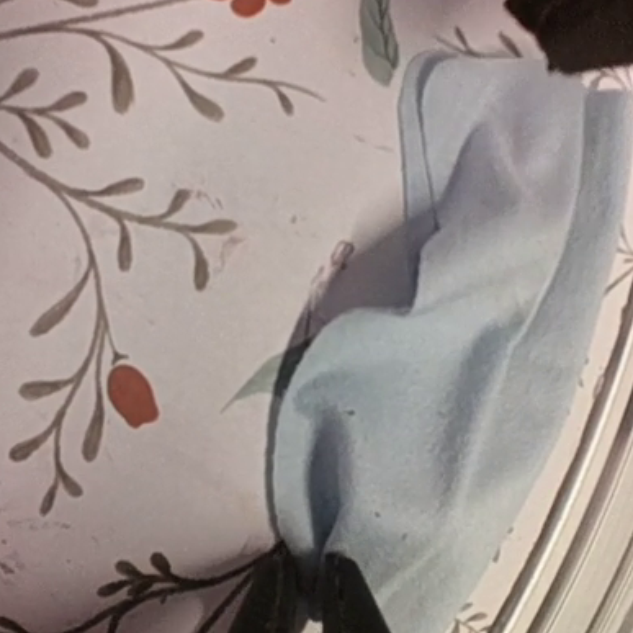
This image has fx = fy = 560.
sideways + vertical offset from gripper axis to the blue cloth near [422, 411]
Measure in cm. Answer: To face the blue cloth near [422, 411] head-on, the hand should translate 2.2 centimeters to the right and 2.1 centimeters up.
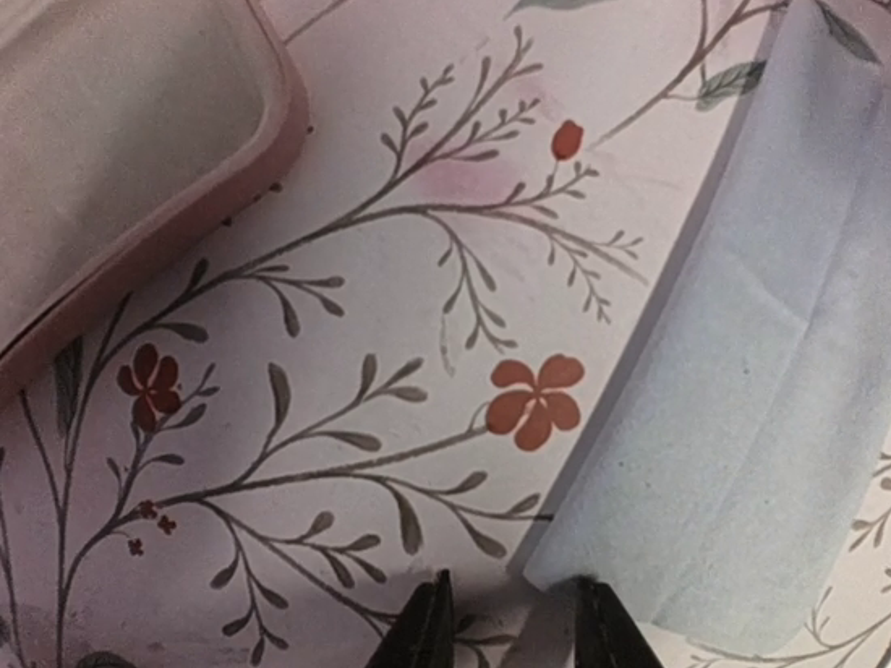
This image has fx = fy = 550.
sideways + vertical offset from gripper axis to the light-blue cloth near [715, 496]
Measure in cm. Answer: To face the light-blue cloth near [715, 496] head-on, the hand should translate 4.0 centimeters to the right and 1.3 centimeters up.
